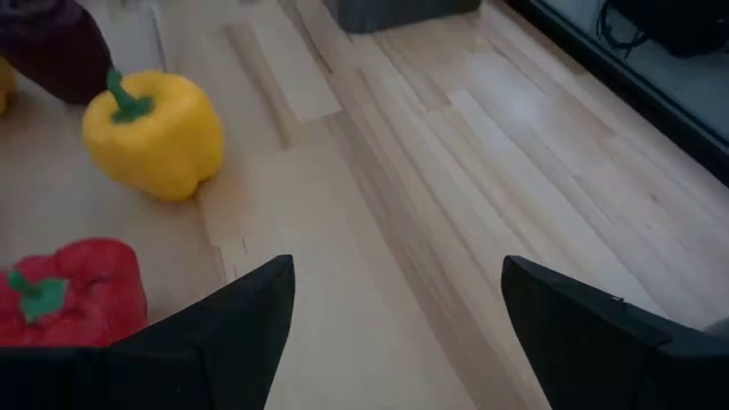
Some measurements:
If horizontal pixel positions are counted from the image's left edge, is the red bell pepper near (x=72, y=290)'s value larger or smaller than the gripper's? smaller
To tow the red bell pepper near (x=72, y=290) toward the nearer side edge of the picture, do you pull it right? no
Would someone who claims the yellow pepper near (x=153, y=130) lies right of the image centre be mistaken? yes
